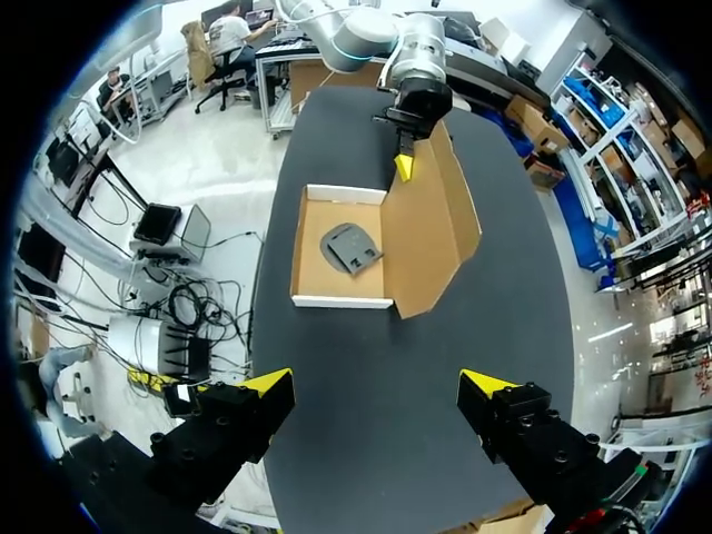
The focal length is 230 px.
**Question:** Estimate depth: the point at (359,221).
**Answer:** roughly 39.9 centimeters

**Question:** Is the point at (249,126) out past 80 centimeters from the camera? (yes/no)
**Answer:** yes

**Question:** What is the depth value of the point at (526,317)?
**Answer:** roughly 41.4 centimeters

